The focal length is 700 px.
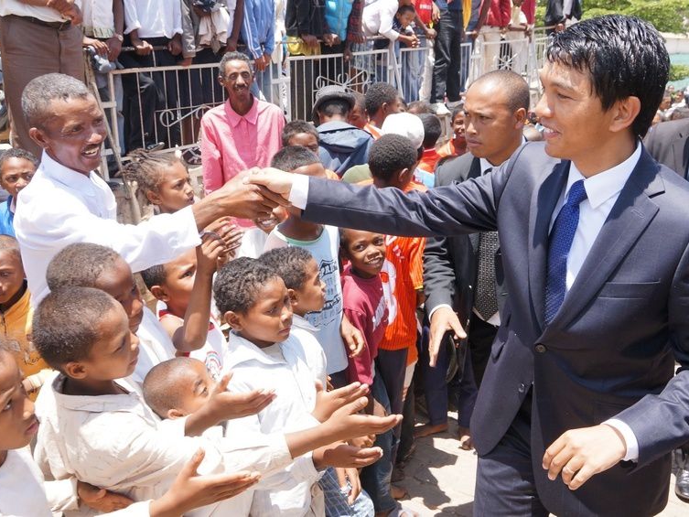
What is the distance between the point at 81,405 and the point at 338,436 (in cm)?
75

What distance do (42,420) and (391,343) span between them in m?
1.94

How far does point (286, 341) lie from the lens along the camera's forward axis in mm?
2763

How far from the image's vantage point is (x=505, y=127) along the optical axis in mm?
3444

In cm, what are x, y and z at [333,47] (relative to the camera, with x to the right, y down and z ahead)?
(-14, -275, 912)

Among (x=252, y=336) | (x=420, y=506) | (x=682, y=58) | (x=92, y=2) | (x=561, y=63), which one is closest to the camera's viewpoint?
(x=561, y=63)

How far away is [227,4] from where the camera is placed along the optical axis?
22.8ft

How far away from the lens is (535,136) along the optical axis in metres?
5.24

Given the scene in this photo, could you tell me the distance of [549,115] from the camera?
6.95ft

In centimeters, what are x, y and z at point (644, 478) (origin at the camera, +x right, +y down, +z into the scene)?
(95, 69, 224)

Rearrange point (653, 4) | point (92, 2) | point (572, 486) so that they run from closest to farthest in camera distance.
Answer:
point (572, 486) → point (92, 2) → point (653, 4)

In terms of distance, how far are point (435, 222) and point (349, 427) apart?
2.65 feet

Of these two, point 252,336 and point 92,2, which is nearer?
point 252,336

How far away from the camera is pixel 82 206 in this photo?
2833mm

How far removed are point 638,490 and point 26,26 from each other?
4.76 meters

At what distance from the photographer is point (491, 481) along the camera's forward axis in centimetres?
243

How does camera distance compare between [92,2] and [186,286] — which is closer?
[186,286]

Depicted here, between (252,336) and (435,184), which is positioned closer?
(252,336)

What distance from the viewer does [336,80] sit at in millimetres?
9148

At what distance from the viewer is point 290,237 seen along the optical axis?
3.35m

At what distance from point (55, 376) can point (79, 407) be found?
240mm

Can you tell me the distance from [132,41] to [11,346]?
485 cm

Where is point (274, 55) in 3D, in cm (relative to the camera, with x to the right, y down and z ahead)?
(-81, -234, 804)
